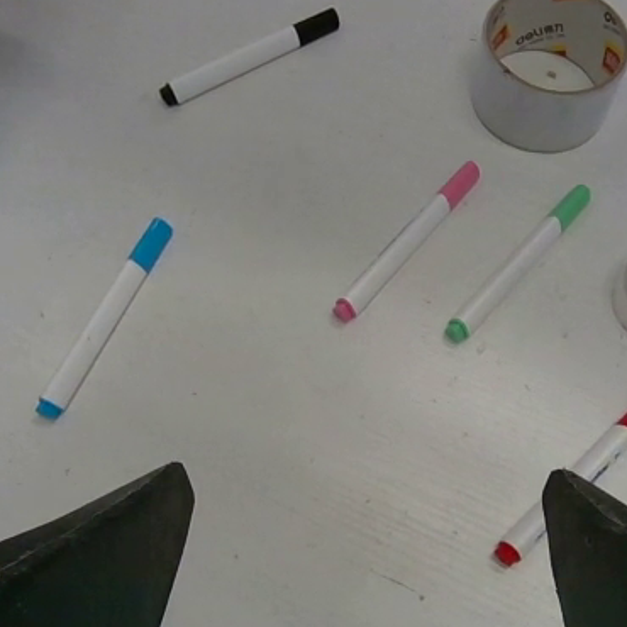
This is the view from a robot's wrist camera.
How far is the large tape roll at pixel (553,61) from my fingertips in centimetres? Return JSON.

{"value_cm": 37.6}

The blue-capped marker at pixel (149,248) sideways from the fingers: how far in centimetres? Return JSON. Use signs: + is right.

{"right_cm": -12.8}

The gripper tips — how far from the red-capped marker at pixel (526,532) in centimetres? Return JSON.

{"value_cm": 18.9}

